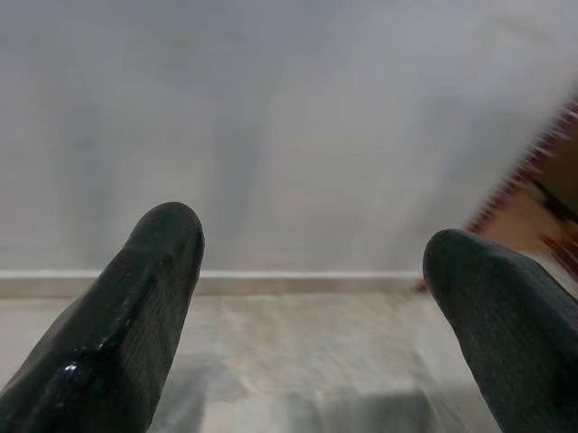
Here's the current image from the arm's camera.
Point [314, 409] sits 34.4 inches from the camera.
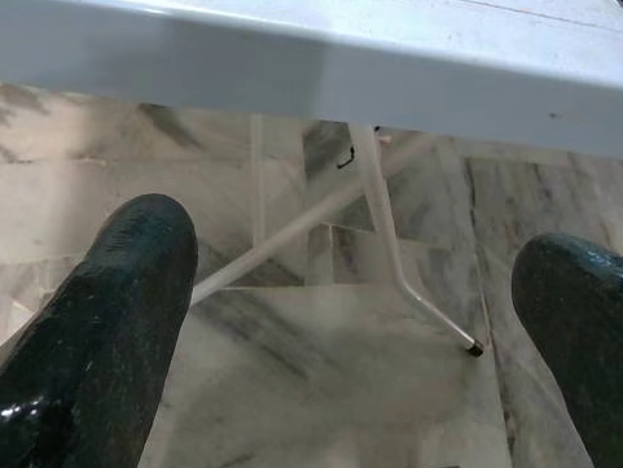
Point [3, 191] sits 35.6 inches from the camera.
